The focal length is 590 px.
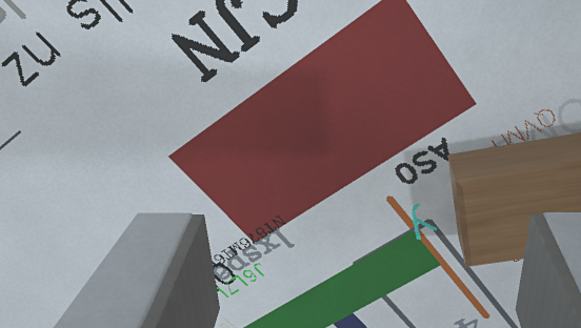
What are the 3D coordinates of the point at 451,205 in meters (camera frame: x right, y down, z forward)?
(0.042, 0.011, 0.153)

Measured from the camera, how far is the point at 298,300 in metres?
0.174

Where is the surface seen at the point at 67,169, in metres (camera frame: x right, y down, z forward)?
(-0.057, 0.002, 0.159)

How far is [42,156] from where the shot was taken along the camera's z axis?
158 millimetres

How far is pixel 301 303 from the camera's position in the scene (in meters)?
0.174

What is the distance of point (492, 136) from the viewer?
143 millimetres

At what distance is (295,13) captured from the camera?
0.134 meters

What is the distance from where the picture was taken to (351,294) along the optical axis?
0.171 meters

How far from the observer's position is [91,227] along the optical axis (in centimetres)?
16.8

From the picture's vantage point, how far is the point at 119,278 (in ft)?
0.269

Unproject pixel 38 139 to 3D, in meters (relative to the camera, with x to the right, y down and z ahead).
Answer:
(-0.063, -0.006, 0.156)

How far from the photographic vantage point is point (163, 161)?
0.155 m
